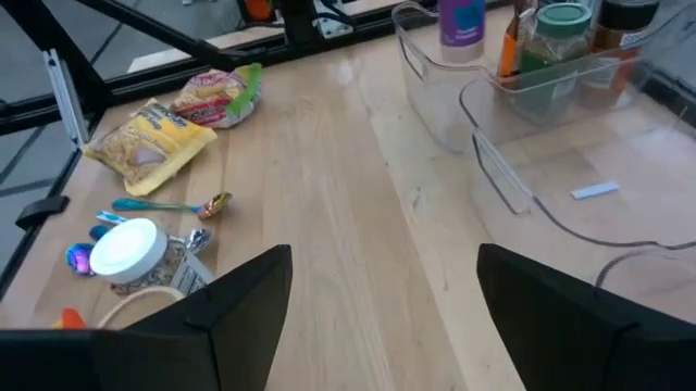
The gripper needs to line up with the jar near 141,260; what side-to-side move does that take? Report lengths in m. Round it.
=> 0.14 m left.
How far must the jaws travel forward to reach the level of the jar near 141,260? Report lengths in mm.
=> 97 mm.
